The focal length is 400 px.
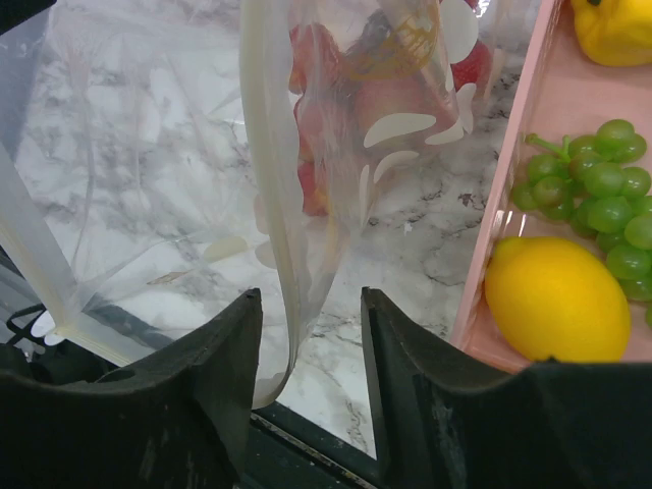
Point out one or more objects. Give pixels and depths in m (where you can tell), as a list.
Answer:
- zipper (267, 153)
- lemon (555, 295): 0.205 m

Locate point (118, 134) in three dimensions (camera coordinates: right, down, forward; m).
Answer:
(-0.222, -0.119, 0.418)

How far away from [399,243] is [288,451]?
0.650 feet

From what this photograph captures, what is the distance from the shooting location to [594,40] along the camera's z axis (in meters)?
0.225

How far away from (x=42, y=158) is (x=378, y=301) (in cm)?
50.6

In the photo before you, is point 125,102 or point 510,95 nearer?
point 510,95

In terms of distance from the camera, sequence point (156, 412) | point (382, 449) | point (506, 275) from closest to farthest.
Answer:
point (156, 412) → point (382, 449) → point (506, 275)

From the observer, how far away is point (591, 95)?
0.252 metres

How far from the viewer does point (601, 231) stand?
0.689ft

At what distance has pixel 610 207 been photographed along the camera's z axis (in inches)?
8.02

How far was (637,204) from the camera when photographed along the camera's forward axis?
0.675ft

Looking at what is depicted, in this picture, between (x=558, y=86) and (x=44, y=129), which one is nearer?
(x=558, y=86)

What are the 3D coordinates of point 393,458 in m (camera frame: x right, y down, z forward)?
(0.015, 0.049, 0.092)

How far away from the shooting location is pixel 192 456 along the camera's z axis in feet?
0.253

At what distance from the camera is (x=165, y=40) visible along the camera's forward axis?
0.395 m

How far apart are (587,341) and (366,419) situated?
0.172 m

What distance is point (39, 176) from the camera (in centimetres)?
46.8

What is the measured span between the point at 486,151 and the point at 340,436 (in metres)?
0.244
